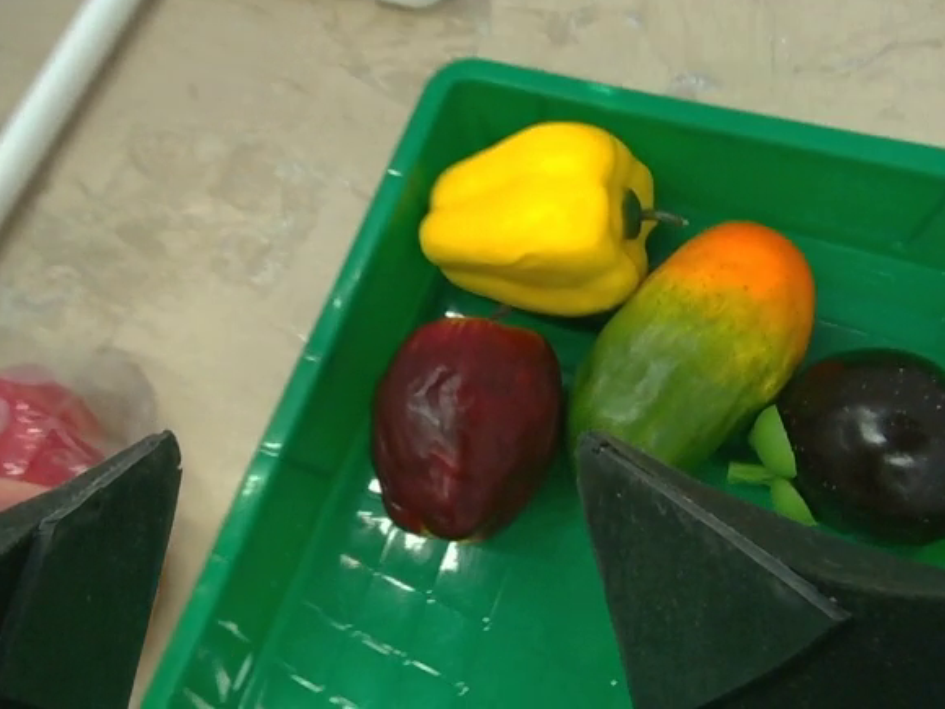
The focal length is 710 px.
Sorting the food @ 468,395 and the yellow pepper @ 540,220 by pixel row counted from the top, smallest first, which ends up first in the list: the food @ 468,395 or the yellow pepper @ 540,220?

The yellow pepper

Reading the photo row by row from the bottom, which of the yellow pepper @ 540,220 or the food @ 468,395 would you reach first?

The food

